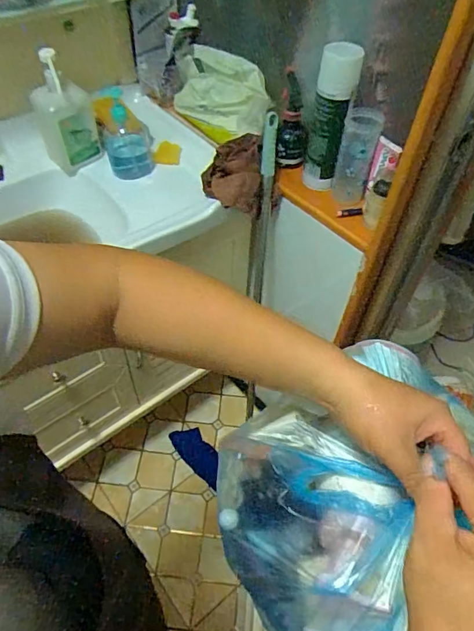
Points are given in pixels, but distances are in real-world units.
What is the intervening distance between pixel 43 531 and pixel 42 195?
0.936m

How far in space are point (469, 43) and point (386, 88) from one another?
222 millimetres

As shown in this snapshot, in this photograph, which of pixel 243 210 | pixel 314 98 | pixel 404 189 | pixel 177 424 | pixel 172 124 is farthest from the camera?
pixel 177 424

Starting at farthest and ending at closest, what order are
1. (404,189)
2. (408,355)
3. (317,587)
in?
(404,189), (408,355), (317,587)

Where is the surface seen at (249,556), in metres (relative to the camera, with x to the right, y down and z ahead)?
(0.009, 0.183, 0.346)

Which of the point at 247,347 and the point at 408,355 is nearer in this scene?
the point at 247,347

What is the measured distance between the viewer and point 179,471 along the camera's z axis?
1360mm

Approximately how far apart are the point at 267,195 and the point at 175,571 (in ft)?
3.224

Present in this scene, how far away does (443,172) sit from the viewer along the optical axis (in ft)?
2.301

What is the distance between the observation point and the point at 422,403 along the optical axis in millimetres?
308

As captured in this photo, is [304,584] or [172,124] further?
[172,124]

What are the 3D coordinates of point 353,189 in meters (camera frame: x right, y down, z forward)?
(0.214, -0.232, 0.838)

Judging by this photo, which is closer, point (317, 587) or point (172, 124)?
point (317, 587)

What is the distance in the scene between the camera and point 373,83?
0.754 metres

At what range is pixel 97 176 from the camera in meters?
0.996

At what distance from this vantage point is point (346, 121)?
80.1 cm

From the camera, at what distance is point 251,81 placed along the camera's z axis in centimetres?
95.7

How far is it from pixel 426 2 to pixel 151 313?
581 millimetres

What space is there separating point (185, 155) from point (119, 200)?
18.1 cm

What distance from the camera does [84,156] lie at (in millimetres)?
979

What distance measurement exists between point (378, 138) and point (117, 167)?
547 mm

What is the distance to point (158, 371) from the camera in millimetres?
1160

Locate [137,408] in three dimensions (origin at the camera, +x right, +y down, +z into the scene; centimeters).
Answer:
(-25.4, 23.6, 116.0)
